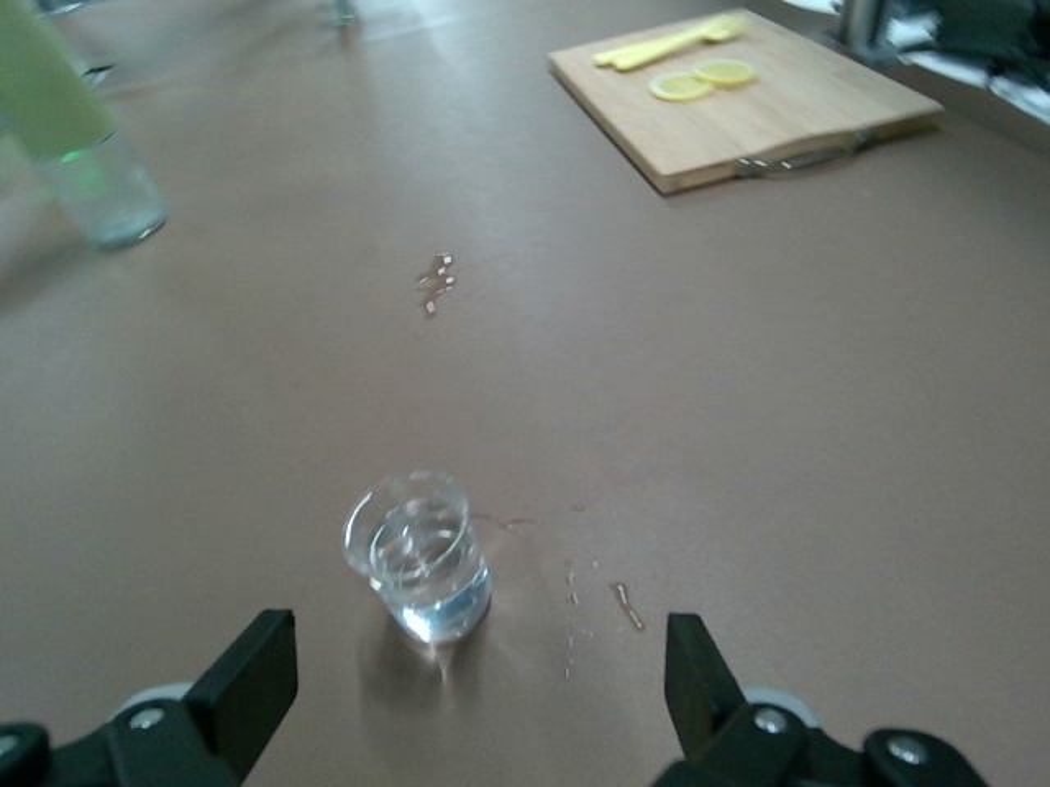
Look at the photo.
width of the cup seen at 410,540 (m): 0.047
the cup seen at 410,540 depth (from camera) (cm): 28.8
